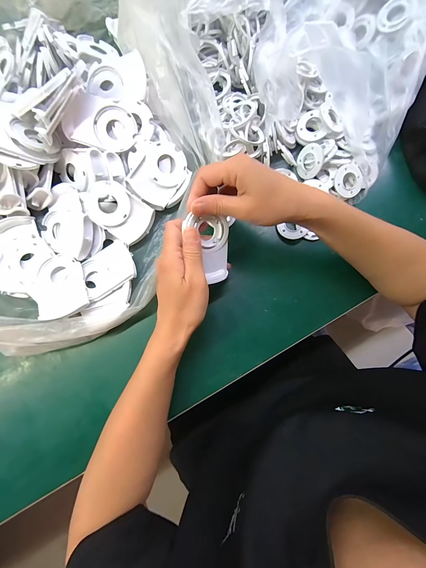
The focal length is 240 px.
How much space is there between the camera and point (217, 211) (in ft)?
0.82

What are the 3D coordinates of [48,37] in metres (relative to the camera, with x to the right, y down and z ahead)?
(-0.213, -0.318, 0.312)

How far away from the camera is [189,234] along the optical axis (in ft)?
0.80

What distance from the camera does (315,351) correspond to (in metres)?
0.46

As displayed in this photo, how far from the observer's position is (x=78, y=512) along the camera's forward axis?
0.761 ft

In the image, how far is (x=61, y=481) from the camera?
0.28 metres

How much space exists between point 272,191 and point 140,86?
226mm

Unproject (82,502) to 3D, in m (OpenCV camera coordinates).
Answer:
(-0.127, 0.213, 0.235)

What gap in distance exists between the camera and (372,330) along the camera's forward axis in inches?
39.17

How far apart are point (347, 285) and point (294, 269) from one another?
7.8 centimetres

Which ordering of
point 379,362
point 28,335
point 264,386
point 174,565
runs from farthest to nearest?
point 379,362, point 264,386, point 28,335, point 174,565

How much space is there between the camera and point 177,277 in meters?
0.24

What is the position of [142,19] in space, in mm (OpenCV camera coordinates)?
(-83, -312, 284)

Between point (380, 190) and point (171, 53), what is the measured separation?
350mm

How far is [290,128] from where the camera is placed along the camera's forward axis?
34.4cm

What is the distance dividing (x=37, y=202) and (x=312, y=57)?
0.42 metres

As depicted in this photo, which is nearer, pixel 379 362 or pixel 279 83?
pixel 279 83

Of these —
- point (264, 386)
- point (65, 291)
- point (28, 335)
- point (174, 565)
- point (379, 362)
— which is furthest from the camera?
point (379, 362)

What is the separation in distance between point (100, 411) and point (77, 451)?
0.05 m

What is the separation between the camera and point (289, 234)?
1.101ft

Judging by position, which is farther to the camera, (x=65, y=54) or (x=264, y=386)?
(x=264, y=386)

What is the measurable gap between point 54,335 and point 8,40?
0.46m

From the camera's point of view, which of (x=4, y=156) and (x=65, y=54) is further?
(x=65, y=54)
